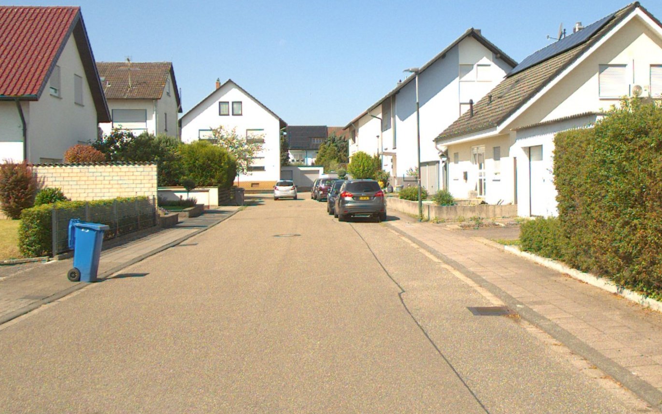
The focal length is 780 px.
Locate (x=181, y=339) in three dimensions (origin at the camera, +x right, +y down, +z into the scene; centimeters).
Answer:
(-146, 123, 776)

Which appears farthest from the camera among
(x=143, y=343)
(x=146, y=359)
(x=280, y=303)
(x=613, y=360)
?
(x=280, y=303)

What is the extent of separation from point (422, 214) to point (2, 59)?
54.6 ft

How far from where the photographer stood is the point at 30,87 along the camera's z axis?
2796 cm

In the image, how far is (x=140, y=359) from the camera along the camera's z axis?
7019 mm

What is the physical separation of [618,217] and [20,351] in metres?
6.74

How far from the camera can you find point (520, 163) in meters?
26.1

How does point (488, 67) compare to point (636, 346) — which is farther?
point (488, 67)

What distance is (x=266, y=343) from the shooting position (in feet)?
24.4

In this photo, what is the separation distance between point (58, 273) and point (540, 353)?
362 inches

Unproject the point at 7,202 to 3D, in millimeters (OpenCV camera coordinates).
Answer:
(-10011, -151, 24916)

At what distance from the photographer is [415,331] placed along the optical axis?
7.89 m

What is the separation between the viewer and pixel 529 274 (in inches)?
467

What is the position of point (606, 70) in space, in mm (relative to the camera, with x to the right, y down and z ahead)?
(10590, -4989, 29186)

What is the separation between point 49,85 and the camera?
101 ft

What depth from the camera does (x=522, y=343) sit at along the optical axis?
7414mm

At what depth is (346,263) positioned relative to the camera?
14.2 m

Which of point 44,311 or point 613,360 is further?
point 44,311

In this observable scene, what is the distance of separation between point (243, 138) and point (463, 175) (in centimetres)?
3281

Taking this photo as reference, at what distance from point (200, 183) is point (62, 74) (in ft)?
51.9

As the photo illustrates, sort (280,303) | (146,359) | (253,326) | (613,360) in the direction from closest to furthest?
(613,360) → (146,359) → (253,326) → (280,303)

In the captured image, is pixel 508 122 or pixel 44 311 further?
pixel 508 122

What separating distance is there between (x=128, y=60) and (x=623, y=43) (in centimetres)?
3979
